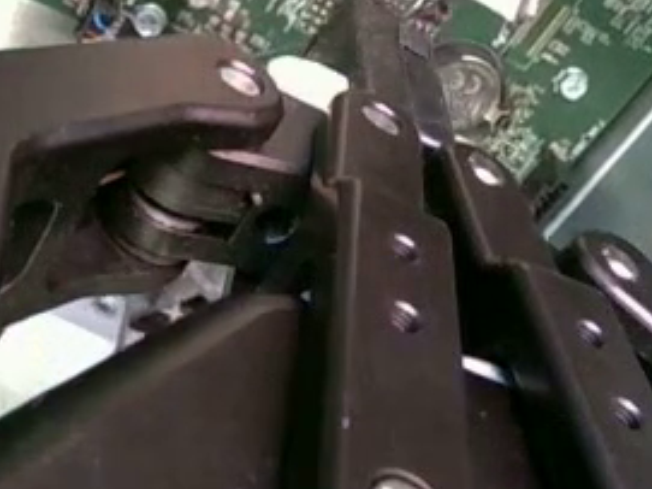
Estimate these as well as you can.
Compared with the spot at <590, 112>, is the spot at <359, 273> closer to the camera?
yes
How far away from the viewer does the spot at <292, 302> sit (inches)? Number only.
3.6
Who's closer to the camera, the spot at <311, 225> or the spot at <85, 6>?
spot at <311, 225>
